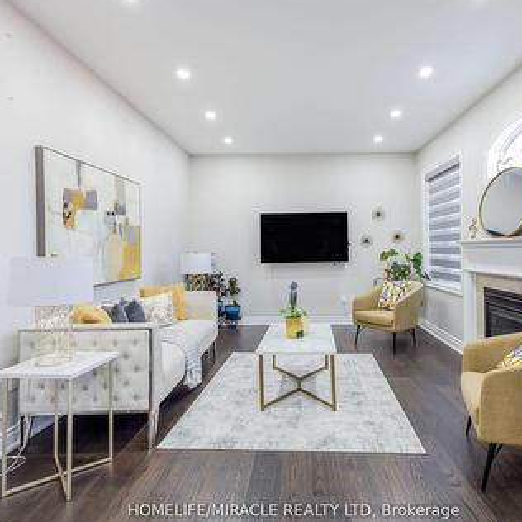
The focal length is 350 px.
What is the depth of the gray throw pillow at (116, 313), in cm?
291.4
